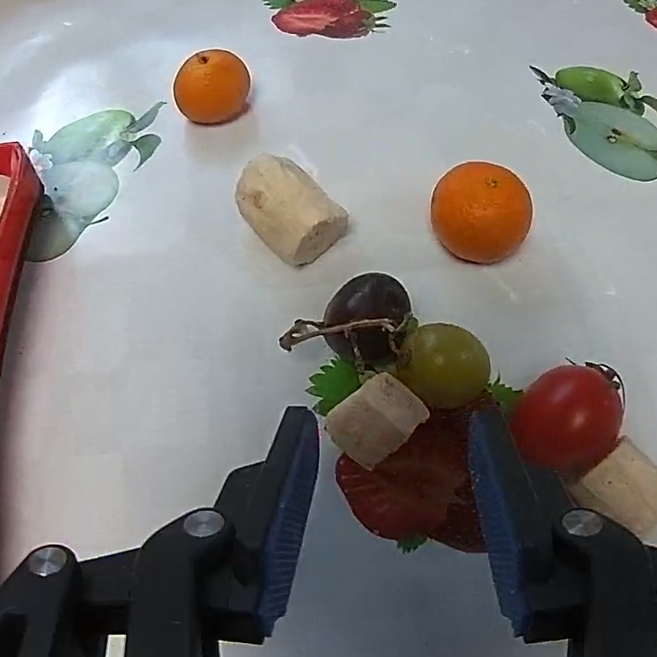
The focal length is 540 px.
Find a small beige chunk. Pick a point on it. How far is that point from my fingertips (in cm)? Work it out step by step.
Where the fingertips would meet: pixel (390, 424), depth ≈ 13.1 cm
Small beige chunk: pixel (378, 417), depth ≈ 13.9 cm
Ahead = object depth − fingertip depth = 13.9 − 13.1 = 0.8 cm
Right of the fingertips ≈ -0.3 cm
Down from the fingertips ≈ 0.0 cm
Total distance = √(ahead² + right² + down²) = √(0.8² + (-0.3)² + 0.0²) = 0.9 cm
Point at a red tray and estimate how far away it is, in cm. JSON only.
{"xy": [2, 245], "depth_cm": 15.8}
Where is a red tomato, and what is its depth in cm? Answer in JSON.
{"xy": [565, 415], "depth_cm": 13.8}
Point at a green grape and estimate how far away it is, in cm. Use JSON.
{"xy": [445, 365], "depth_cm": 15.1}
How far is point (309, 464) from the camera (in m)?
0.107
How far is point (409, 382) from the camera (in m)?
0.152
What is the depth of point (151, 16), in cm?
29.1
